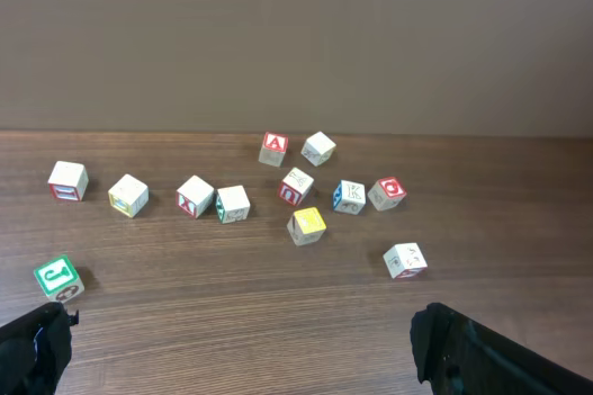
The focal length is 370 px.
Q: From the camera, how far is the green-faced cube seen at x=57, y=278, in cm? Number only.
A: 32.7
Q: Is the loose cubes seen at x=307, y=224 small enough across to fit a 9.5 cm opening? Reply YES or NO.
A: YES
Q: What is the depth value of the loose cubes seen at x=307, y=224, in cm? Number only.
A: 40.6
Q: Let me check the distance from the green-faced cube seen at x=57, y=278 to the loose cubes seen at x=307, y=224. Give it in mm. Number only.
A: 254
